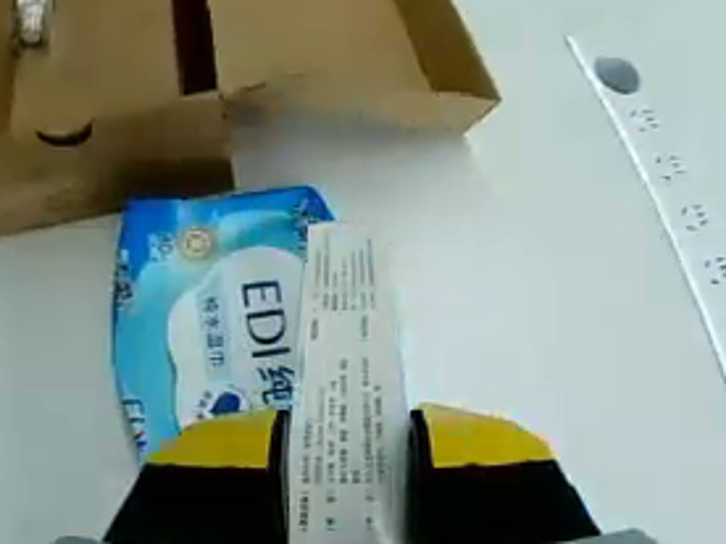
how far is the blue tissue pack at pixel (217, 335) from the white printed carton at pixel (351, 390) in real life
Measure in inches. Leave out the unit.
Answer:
5.2
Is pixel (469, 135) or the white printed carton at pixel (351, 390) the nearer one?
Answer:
white printed carton at pixel (351, 390)
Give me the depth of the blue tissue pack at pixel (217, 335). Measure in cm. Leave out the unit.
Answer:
24.5
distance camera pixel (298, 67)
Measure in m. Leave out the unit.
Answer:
0.271
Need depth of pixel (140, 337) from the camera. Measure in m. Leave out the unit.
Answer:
0.243
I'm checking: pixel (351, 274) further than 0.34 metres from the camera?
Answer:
Nope.
